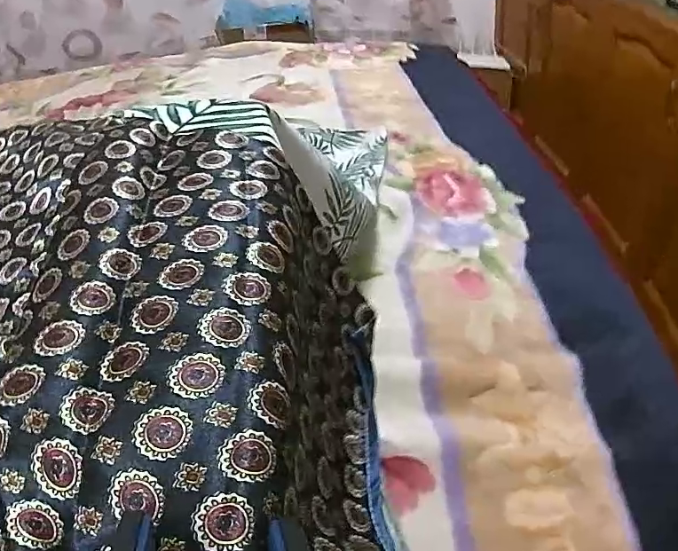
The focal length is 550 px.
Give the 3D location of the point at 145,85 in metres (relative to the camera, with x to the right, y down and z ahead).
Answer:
(-0.416, -0.456, 1.210)

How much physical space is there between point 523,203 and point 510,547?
1.707 ft

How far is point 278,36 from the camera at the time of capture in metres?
1.765

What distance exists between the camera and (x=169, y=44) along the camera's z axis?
6.428 feet

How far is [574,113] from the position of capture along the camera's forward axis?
1550 millimetres

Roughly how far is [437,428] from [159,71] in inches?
45.08

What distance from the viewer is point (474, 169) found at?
86.8cm

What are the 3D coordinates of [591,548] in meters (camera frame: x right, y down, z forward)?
(0.235, 0.219, 0.420)

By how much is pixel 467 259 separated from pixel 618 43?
100.5cm

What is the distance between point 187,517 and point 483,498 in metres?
0.399

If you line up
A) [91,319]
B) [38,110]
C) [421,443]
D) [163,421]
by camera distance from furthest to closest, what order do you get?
1. [38,110]
2. [421,443]
3. [91,319]
4. [163,421]

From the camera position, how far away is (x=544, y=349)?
0.590m

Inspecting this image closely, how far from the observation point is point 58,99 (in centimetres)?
121.9

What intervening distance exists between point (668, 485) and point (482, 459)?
0.677ft

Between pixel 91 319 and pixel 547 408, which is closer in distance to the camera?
pixel 91 319

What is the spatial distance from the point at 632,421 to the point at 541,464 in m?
0.129

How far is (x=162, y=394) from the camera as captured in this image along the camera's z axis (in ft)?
0.479

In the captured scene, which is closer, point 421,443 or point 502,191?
point 421,443

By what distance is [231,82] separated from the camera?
1179 mm

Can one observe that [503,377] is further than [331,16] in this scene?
No

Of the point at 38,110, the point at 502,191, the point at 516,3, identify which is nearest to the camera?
the point at 502,191

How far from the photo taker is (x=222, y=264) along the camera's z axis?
18.7 centimetres

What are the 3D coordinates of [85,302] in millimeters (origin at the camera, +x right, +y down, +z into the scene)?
(-83, 7, 175)
